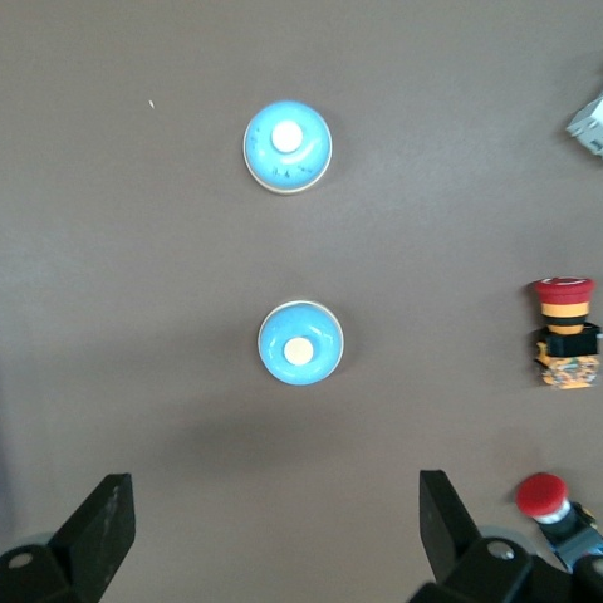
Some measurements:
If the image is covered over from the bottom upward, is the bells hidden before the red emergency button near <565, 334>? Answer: no
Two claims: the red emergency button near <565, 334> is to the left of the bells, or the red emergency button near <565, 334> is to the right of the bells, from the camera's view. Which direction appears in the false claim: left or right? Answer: left
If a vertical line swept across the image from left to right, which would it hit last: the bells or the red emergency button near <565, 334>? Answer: the red emergency button
